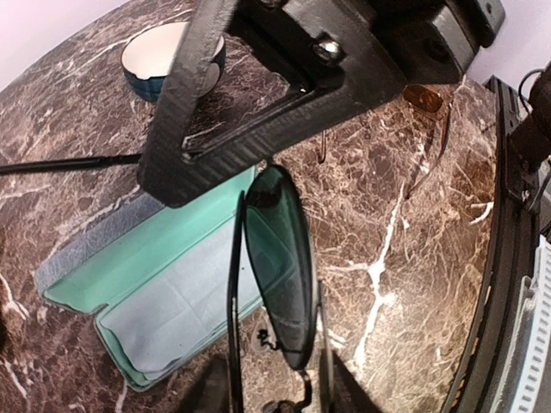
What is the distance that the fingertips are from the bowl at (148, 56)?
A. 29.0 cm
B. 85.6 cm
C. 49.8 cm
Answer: A. 29.0 cm
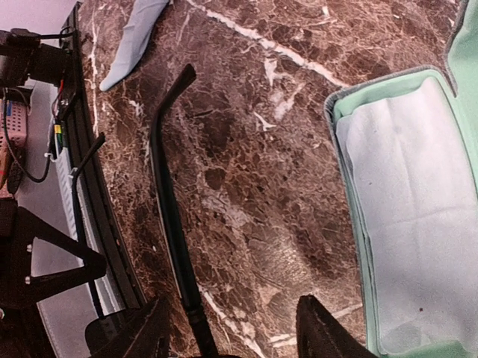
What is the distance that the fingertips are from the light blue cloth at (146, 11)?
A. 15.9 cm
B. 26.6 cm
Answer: B. 26.6 cm
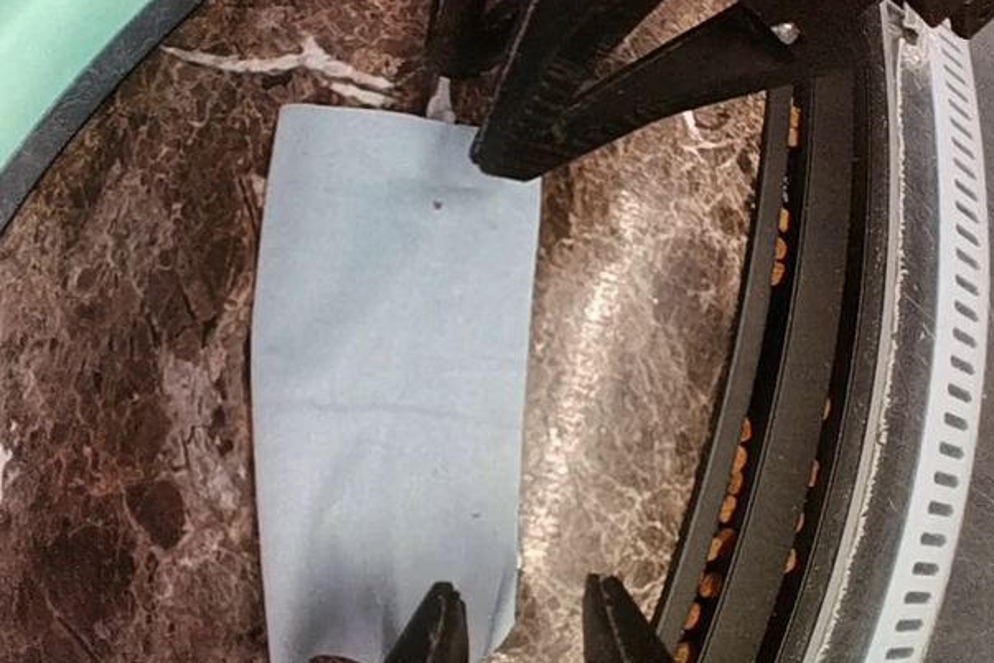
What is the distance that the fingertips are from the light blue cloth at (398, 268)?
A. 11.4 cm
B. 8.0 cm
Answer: B. 8.0 cm
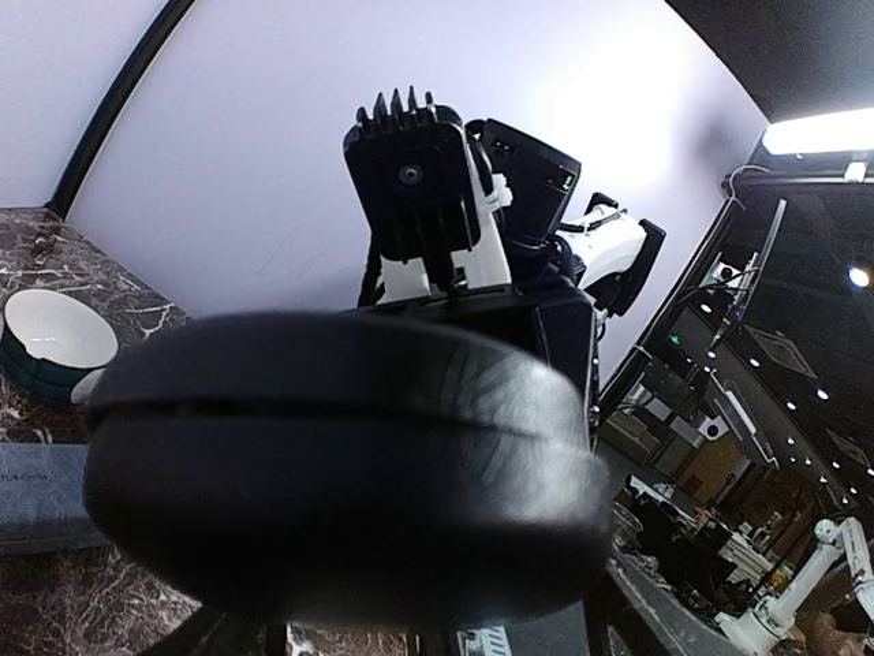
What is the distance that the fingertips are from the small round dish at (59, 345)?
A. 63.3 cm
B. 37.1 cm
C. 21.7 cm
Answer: B. 37.1 cm
